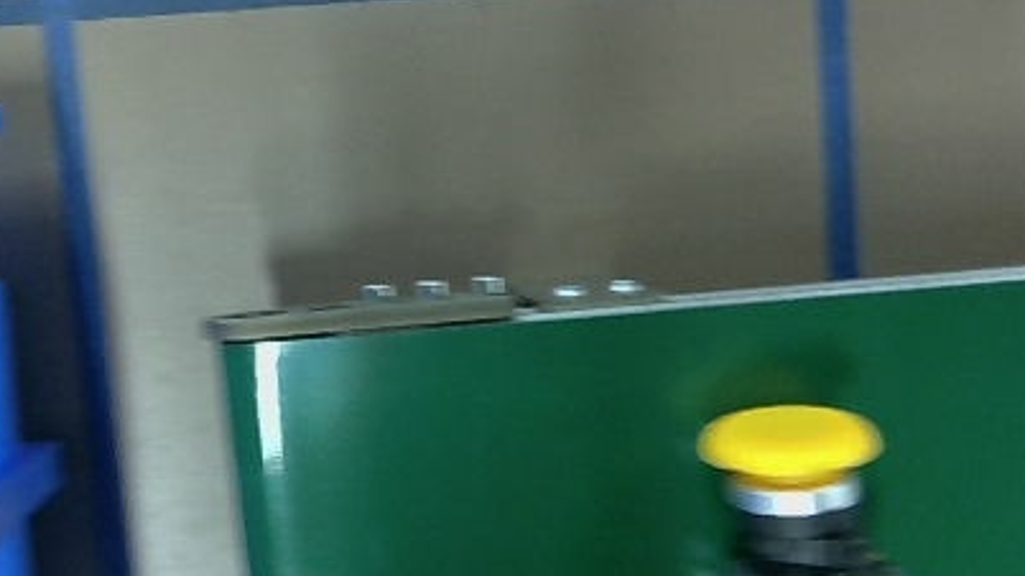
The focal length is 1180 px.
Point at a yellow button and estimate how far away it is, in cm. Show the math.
Pixel: (791, 442)
Opposite edges: (699, 447), (880, 447)
Span in the image = 880 - 699 = 181 px
Real span ≈ 4.4 cm
Depth = focal length × real span / span in the image = 1180 × 4.4 / 181 = 28.7 cm
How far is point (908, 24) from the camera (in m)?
0.366
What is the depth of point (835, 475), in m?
0.292
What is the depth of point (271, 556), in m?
0.307
